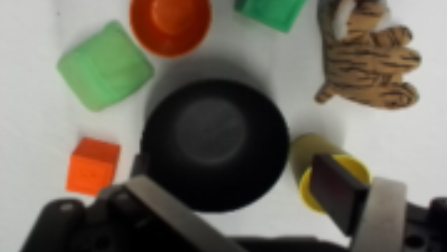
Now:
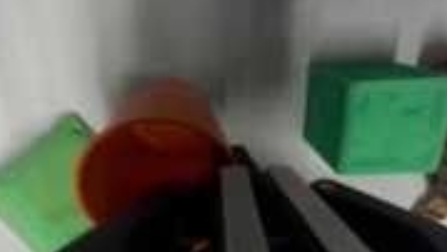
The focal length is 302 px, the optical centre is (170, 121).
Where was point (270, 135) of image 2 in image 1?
[232, 41]
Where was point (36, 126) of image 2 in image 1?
[93, 27]
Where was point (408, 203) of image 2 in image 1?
[314, 89]
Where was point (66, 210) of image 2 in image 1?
[112, 72]
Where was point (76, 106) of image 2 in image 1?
[118, 16]
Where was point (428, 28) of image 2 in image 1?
out of view
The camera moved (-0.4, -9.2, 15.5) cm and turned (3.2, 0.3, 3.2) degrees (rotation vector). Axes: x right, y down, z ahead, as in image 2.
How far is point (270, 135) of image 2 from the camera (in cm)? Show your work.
Same point in image 1: (232, 41)
Lens distortion: small
Corrected for the turn = (232, 41) rotated by (-3.2, -0.3, -3.2) degrees = (226, 56)
Shift in y = 56 - 135 = -79 px
Pixels from centre = 56 - 121 = -65 px
Depth = (focal length · move down - pixels from centre · move ahead) / shift = (302 · (-9.2) - (-65) · 15.5) / (-79) = (-2778.4 - (-1007.5)) / (-79) = -1770.9 / (-79) = 22.4 cm
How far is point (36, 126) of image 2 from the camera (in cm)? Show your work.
Same point in image 1: (93, 27)
Lens distortion: small
Corrected for the turn = (93, 27) rotated by (-3.2, -0.3, -3.2) degrees = (88, 49)
Shift in y = 49 - 126 = -77 px
Pixels from centre = 49 - 121 = -72 px
Depth = (focal length · move down - pixels from centre · move ahead) / shift = (302 · (-9.2) - (-72) · 15.5) / (-77) = (-2778.4 - (-1116)) / (-77) = -1662.4 / (-77) = 21.6 cm
